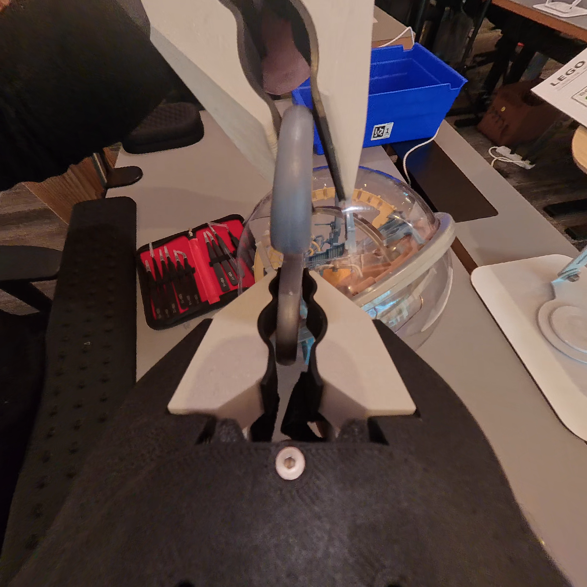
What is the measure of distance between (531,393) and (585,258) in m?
0.177

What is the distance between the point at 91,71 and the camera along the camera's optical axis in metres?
0.199

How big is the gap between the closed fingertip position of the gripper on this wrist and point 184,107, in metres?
0.652

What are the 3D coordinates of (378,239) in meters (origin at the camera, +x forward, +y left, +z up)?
(0.155, -0.054, 0.034)

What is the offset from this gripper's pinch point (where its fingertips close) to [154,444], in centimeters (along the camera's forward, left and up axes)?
(-9.7, 3.2, -4.9)

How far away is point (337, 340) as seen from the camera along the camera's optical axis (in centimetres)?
8.4

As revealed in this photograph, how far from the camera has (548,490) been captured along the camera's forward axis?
0.234m

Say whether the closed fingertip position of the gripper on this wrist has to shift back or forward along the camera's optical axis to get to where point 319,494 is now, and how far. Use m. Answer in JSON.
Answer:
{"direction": "back", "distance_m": 0.107}

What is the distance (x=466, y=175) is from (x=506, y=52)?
7.573ft

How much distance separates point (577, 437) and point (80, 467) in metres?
0.501

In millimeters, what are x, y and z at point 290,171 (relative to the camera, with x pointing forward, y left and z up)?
(64, 1, 32)

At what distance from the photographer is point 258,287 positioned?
11.2 cm

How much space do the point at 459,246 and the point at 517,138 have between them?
7.043 ft

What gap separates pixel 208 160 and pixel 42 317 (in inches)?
16.35

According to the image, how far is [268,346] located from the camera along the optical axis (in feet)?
0.276

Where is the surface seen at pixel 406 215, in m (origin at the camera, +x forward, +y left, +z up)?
(0.162, -0.074, 0.051)

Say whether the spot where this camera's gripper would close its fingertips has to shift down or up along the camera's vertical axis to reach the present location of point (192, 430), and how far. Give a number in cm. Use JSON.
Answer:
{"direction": "down", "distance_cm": 4.7}

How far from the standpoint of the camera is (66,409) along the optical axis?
0.874 feet

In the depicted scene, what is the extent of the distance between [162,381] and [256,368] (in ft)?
0.087

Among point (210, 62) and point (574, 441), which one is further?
point (574, 441)

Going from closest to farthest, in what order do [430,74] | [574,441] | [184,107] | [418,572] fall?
[418,572] → [574,441] → [430,74] → [184,107]

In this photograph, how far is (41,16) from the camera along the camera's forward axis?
182 millimetres

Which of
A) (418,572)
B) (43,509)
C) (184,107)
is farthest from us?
(184,107)

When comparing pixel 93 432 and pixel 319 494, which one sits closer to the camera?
pixel 319 494

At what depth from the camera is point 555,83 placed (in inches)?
10.52

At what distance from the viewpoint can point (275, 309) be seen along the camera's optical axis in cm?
10.7
